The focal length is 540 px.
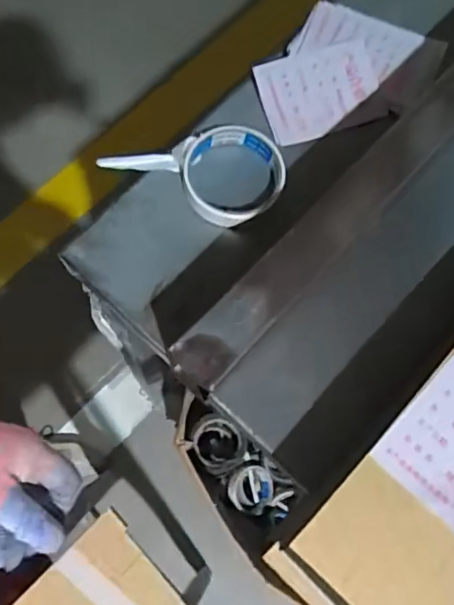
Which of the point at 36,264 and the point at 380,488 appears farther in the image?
the point at 36,264

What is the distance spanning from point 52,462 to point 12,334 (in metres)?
0.954

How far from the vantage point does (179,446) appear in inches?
32.47

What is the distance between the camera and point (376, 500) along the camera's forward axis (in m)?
0.347

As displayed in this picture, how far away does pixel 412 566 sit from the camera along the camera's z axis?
0.343m

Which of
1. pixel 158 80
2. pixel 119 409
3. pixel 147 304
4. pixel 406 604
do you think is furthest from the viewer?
pixel 158 80

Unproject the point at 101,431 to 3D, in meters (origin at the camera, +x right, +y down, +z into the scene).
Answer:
(-0.294, 0.299, 1.221)

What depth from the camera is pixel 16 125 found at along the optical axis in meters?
1.562

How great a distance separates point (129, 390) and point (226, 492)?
370 millimetres

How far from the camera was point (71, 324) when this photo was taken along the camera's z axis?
123.5cm

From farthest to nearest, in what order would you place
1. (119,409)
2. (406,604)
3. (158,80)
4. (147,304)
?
1. (158,80)
2. (119,409)
3. (147,304)
4. (406,604)

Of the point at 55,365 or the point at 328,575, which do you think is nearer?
the point at 328,575

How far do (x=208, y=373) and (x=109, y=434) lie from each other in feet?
3.095

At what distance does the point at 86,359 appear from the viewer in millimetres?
1240

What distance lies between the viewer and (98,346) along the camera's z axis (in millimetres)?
1235

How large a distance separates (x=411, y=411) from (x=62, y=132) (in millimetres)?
1472

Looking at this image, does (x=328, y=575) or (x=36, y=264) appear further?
(x=36, y=264)

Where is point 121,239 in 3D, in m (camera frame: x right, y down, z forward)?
(-0.092, -0.054, 0.454)

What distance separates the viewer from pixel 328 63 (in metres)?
0.503

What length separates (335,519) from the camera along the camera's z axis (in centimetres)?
34.5

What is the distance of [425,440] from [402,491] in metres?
0.037

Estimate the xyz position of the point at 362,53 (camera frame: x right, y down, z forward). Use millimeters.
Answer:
(118, -222, 497)

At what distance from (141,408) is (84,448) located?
0.549ft
